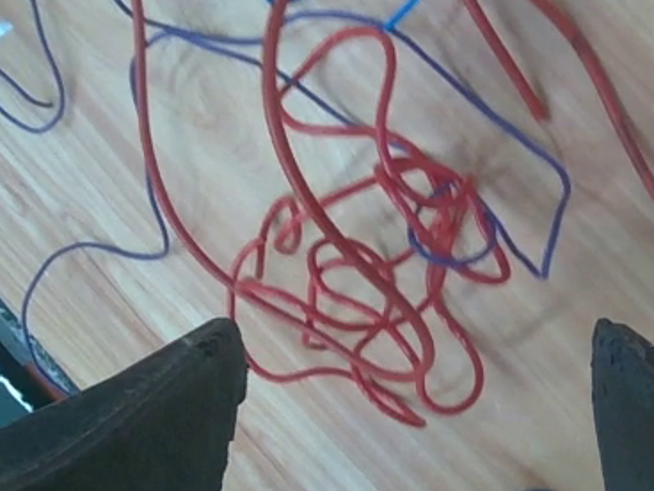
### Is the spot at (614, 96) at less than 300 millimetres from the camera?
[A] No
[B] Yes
[B]

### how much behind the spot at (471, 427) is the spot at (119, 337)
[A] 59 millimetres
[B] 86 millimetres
[B]

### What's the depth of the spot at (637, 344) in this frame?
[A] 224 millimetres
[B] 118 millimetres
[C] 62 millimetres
[B]

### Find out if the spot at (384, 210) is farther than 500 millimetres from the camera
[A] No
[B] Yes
[A]

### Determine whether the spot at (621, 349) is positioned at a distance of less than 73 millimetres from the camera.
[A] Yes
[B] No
[B]

